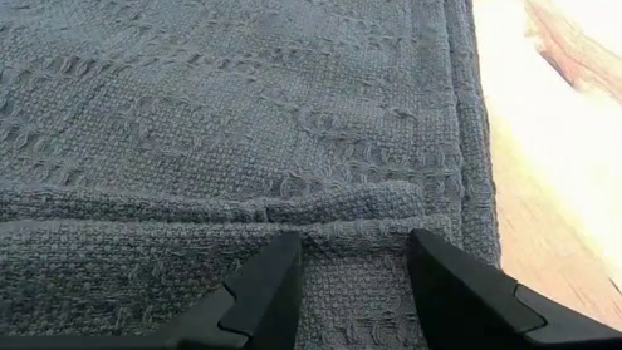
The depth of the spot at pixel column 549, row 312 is 62 mm.
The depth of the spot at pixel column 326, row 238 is 114 mm.
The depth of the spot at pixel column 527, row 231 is 118 mm.
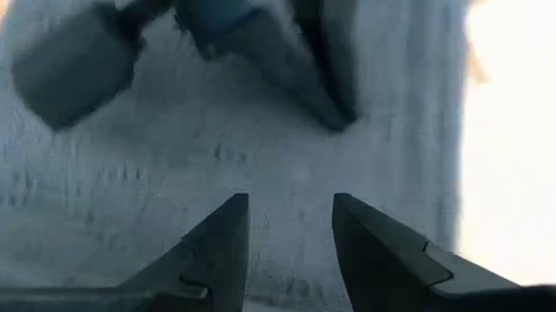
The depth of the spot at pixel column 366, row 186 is 173 mm.
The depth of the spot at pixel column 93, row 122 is 176 mm.
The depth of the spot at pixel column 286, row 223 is 166 mm.
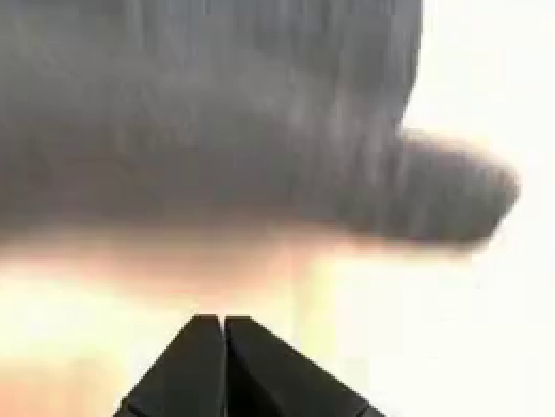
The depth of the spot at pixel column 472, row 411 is 193 mm.
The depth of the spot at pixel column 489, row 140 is 223 mm.
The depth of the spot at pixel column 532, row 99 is 238 mm.
